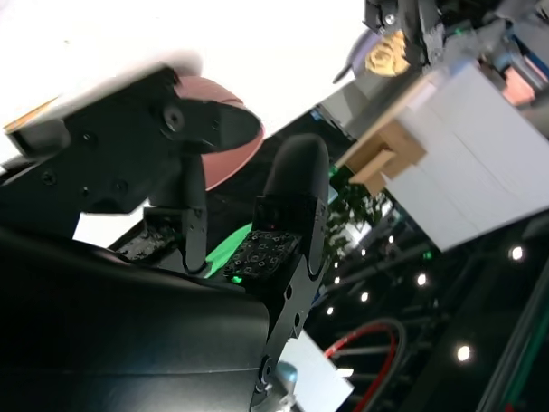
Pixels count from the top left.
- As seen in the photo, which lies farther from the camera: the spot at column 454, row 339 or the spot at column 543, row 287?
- Checking the spot at column 454, row 339 against the spot at column 543, row 287, the farther from the camera turns out to be the spot at column 454, row 339.
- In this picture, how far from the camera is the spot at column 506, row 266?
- The camera is separated from the spot at column 506, row 266 by 13.8 ft.
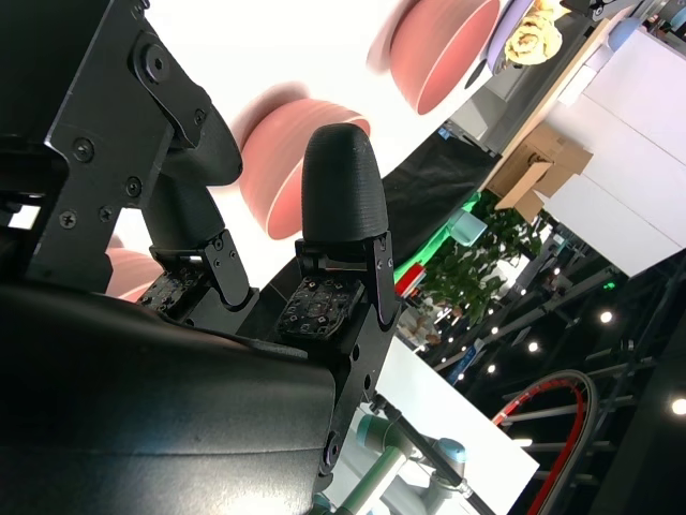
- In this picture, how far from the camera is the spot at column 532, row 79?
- The camera is separated from the spot at column 532, row 79 by 6.5 ft.
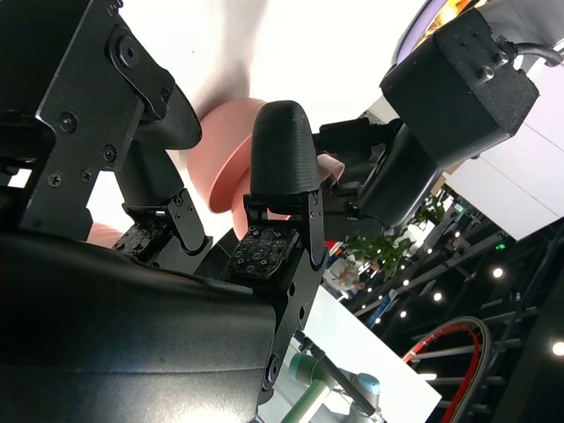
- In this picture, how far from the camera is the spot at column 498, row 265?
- The camera is separated from the spot at column 498, row 265 by 16.3 ft.
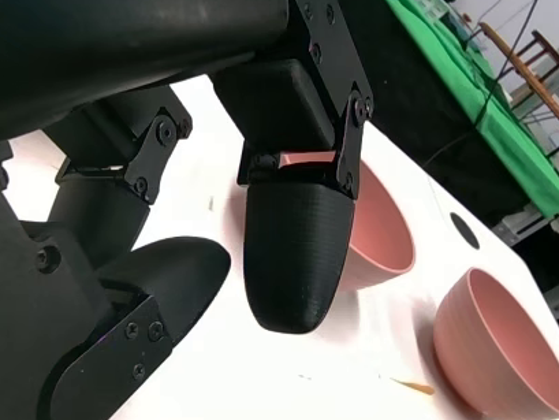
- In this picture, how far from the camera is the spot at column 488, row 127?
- The camera is separated from the spot at column 488, row 127 by 3.5 ft.
